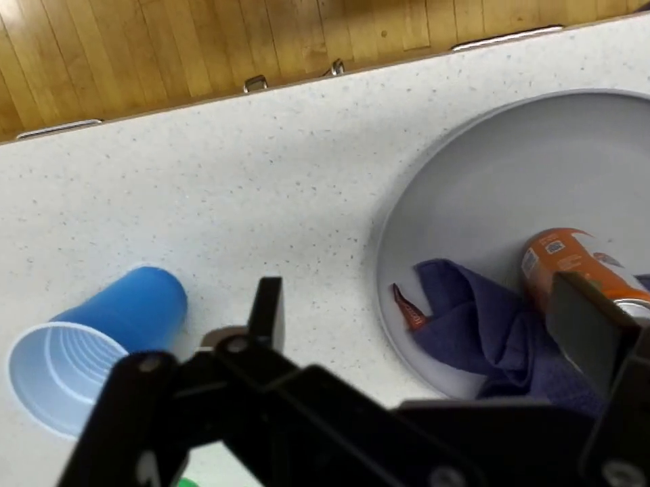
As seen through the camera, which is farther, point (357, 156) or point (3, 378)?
point (3, 378)

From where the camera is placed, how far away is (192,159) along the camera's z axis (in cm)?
36.8

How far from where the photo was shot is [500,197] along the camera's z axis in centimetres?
35.1

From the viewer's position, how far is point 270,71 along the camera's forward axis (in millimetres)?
1168

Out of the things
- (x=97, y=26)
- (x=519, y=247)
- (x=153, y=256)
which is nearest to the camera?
(x=519, y=247)

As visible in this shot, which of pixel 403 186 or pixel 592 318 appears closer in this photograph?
pixel 592 318

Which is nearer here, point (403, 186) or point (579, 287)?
point (579, 287)

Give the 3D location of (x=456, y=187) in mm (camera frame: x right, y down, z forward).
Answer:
(93, -40, 351)

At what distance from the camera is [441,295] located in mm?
383

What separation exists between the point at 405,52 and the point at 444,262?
2.890 ft

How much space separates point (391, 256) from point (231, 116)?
0.156m

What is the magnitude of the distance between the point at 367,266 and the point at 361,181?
6.9 centimetres

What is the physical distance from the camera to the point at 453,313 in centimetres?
37.6

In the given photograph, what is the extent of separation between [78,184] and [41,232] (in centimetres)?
5.9

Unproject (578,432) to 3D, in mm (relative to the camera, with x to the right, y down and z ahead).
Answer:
(44, 33, 87)

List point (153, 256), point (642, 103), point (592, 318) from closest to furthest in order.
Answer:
point (592, 318) < point (642, 103) < point (153, 256)

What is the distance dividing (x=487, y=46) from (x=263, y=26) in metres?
0.927

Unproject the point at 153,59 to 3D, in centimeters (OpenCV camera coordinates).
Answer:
(-41.3, -44.4, 118.4)

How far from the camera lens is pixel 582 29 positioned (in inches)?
12.09

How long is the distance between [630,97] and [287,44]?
3.120 ft

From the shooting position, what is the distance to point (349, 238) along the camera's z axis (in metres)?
0.380

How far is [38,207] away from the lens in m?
0.398

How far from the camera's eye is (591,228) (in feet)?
1.157
